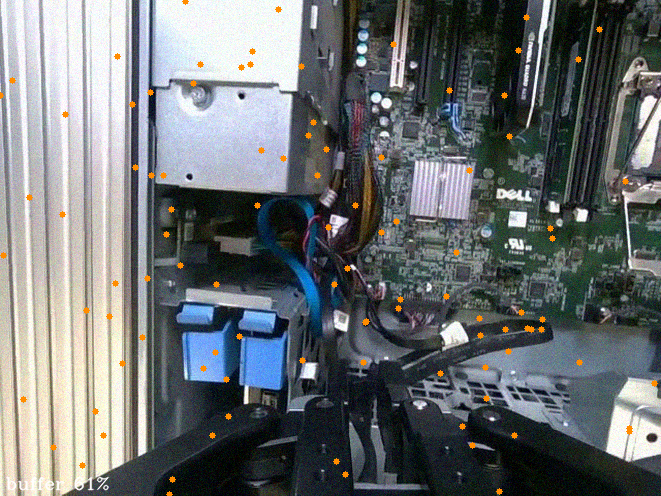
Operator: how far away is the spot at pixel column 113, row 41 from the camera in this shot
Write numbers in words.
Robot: thirty-five centimetres
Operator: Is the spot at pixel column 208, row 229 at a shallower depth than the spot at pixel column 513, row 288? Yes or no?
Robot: yes
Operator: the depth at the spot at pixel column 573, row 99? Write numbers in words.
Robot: twenty-seven centimetres
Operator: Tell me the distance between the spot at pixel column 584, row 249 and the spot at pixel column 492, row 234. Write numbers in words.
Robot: seven centimetres
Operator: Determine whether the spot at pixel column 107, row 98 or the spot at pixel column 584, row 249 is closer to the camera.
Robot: the spot at pixel column 584, row 249
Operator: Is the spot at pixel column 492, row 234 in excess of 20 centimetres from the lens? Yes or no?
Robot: yes
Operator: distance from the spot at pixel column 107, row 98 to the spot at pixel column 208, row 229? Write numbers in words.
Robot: twenty-one centimetres
